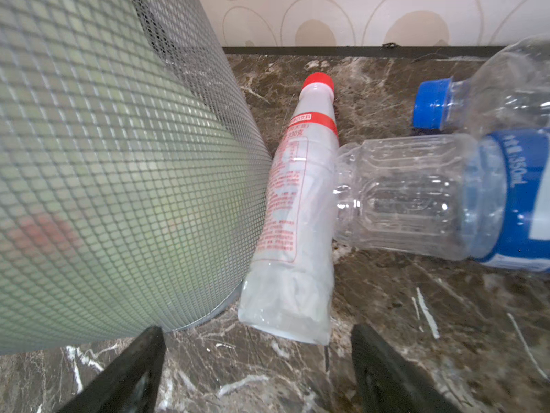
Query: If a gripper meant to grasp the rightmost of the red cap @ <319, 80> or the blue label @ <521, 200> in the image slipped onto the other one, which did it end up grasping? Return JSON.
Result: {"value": "the red cap"}
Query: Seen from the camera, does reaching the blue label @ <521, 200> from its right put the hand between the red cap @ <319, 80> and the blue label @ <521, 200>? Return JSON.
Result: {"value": "no"}
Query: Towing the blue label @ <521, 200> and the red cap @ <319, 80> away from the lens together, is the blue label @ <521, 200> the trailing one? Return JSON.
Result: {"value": "yes"}
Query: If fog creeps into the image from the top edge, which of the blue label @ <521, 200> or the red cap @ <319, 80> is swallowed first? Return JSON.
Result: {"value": "the red cap"}
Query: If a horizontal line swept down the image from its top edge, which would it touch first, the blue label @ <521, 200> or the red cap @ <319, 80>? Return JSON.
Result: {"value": "the red cap"}
